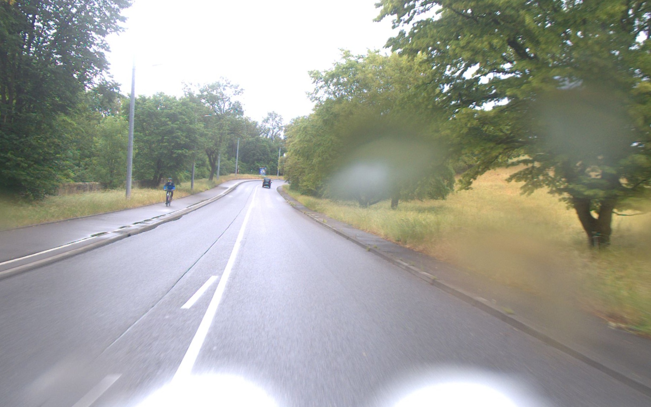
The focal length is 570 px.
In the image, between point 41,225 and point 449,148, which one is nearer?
point 449,148

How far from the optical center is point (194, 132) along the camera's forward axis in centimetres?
6039

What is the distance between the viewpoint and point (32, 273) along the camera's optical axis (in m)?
10.8

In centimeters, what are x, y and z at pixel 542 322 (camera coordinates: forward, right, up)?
(682, 258, -135)

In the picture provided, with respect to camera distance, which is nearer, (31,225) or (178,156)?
(31,225)

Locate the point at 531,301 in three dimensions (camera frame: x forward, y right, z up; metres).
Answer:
(8.37, 3.01, -1.36)

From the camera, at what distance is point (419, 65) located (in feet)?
60.8

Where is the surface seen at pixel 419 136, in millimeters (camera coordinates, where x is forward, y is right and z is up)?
(15069, 2486, 1684)

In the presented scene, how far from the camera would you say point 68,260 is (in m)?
12.8

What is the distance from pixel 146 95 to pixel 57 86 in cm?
3849

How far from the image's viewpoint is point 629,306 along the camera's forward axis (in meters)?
7.31

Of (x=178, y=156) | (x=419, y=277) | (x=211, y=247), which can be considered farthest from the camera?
(x=178, y=156)

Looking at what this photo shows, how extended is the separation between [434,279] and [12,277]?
7669mm

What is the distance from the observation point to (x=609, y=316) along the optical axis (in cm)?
742

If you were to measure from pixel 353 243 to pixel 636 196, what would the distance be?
834 centimetres

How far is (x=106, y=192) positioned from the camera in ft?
129

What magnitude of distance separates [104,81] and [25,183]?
22.2ft

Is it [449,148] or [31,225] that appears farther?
[31,225]

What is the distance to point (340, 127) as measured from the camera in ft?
151

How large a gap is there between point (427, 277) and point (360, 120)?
36.3m

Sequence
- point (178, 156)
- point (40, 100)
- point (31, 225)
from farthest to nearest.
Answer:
point (178, 156)
point (40, 100)
point (31, 225)

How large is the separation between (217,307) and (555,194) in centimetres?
1054

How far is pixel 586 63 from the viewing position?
1352 centimetres
